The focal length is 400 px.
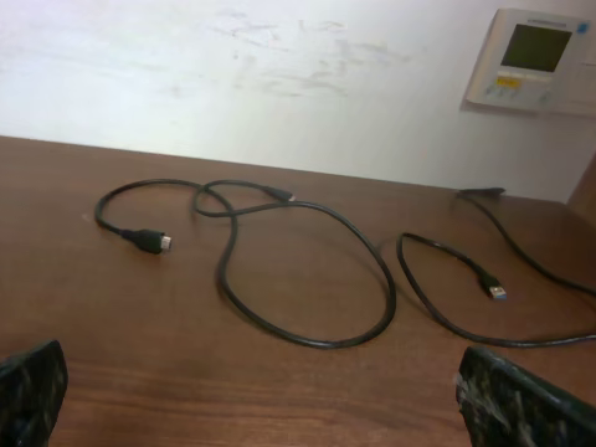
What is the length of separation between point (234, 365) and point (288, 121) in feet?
1.287

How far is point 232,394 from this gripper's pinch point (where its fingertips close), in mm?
204

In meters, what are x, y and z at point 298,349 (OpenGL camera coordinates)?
(0.000, -0.101, -0.323)

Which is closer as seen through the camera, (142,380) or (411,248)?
(142,380)

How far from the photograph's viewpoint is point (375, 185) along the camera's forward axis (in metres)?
0.639

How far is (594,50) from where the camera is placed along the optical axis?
0.572m

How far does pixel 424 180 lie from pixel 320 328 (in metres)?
0.398

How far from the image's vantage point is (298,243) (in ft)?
1.494

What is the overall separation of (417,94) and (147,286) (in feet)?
1.499

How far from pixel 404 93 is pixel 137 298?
45.8cm

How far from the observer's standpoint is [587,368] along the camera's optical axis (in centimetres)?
37.2

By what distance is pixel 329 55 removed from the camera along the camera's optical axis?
0.551m

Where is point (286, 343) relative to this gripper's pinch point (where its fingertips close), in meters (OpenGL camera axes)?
(-0.002, -0.062, -0.231)

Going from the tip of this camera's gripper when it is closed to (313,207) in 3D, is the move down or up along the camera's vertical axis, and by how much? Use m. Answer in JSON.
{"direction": "up", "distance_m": 0.055}

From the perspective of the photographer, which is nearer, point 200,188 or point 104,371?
point 104,371

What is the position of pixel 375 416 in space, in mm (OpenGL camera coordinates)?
(53, -135, -285)

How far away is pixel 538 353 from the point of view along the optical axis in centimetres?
37.5

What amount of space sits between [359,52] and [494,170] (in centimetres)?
29.7

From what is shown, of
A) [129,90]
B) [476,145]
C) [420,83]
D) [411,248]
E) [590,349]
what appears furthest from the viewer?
[476,145]

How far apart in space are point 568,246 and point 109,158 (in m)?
0.648

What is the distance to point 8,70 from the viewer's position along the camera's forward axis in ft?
1.683

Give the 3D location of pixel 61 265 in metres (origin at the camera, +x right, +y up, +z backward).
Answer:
(-0.216, -0.038, -0.350)

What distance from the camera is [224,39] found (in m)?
0.526

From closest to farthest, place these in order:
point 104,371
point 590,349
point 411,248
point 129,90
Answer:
point 104,371 → point 590,349 → point 411,248 → point 129,90

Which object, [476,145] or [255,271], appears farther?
[476,145]

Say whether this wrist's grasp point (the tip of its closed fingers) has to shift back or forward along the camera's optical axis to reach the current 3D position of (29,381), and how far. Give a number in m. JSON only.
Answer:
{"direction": "back", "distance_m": 0.018}

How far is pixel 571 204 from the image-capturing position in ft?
2.306
